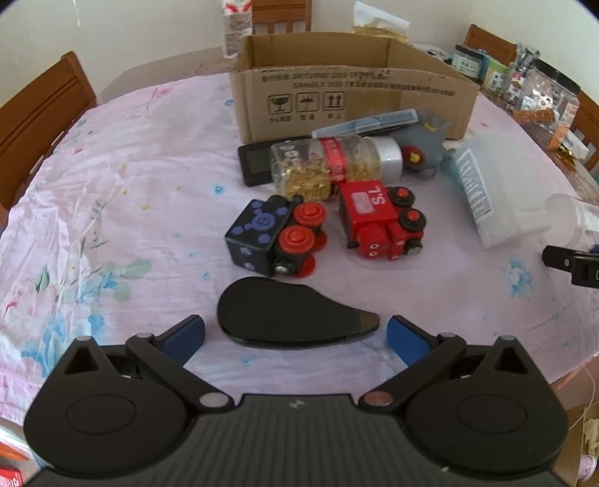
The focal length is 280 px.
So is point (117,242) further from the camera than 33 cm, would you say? No
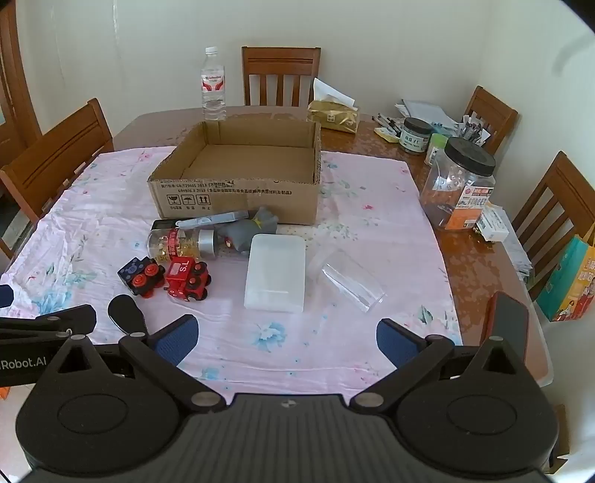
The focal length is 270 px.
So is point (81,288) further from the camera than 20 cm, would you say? Yes
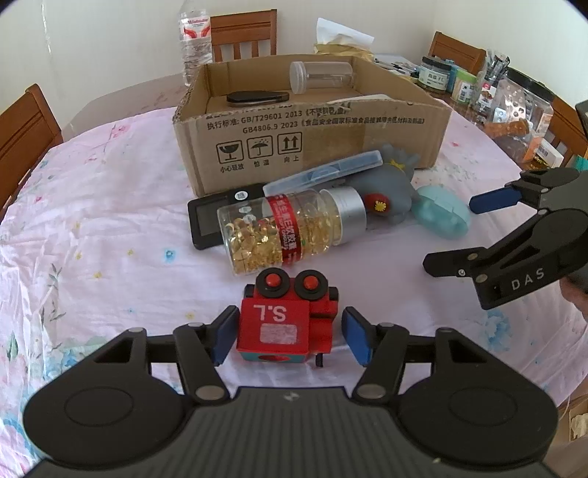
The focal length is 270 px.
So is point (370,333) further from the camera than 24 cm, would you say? No
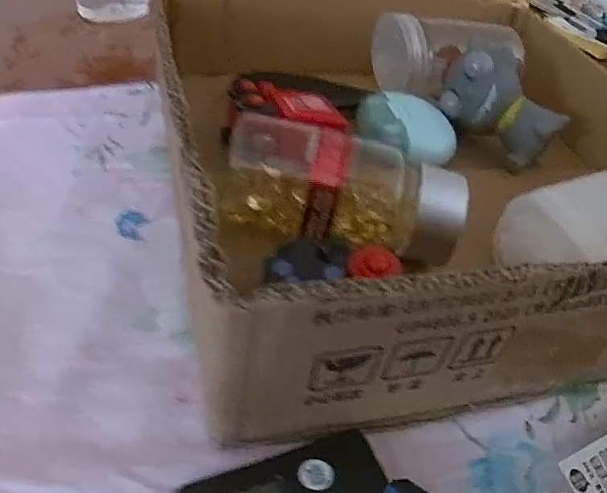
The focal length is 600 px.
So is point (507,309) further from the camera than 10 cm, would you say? Yes
